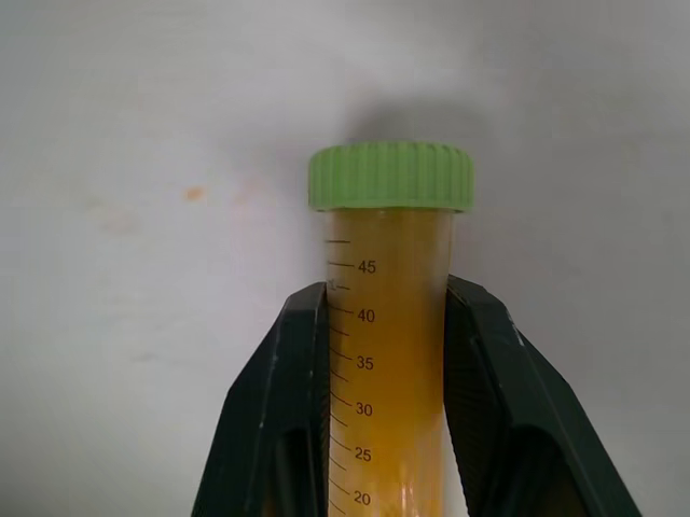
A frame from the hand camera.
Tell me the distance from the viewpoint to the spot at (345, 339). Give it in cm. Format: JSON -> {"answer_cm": 8.6}
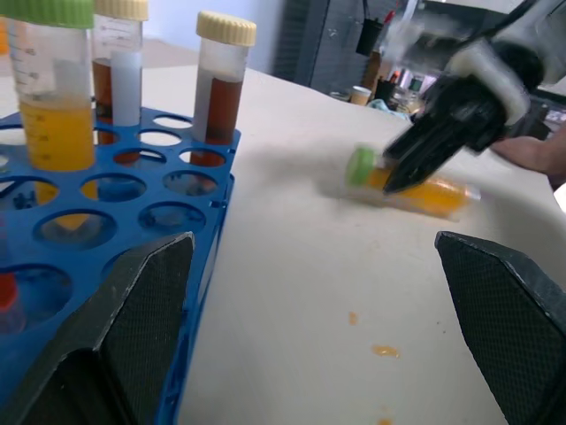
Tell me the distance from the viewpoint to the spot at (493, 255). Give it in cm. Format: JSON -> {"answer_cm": 7.5}
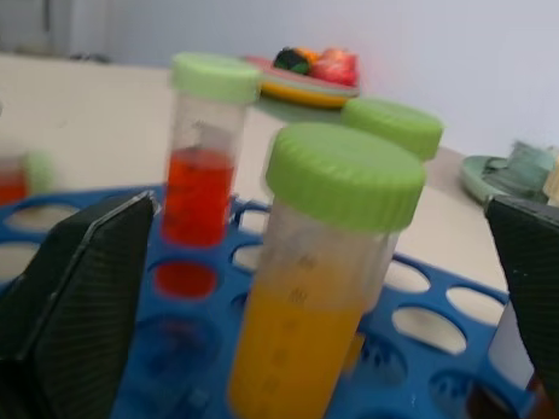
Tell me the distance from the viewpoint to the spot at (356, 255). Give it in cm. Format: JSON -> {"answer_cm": 10.4}
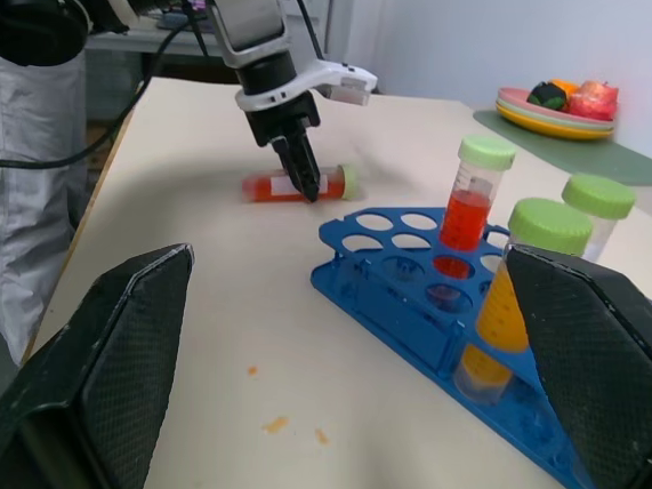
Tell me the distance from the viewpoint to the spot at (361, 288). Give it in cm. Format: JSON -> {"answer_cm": 28.5}
